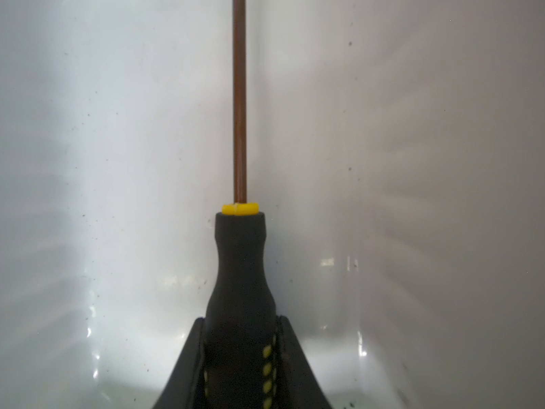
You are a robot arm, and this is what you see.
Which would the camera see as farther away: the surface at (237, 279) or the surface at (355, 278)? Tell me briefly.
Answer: The surface at (355, 278) is further.
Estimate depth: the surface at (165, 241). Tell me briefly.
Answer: It's roughly 4.1 in from the lens.
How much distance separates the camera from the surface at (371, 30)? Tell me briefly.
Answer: 3.6 in or so.
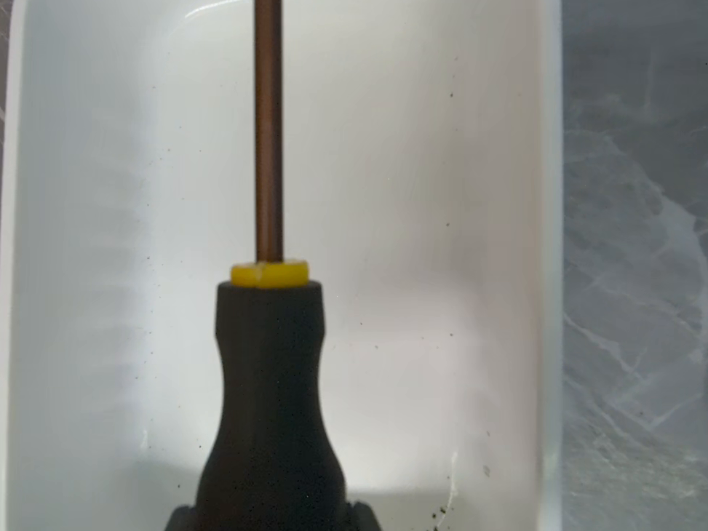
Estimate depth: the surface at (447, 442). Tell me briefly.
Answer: It's roughly 7.5 in from the lens.
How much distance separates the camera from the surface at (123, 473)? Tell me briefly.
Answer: 7.6 in or so.
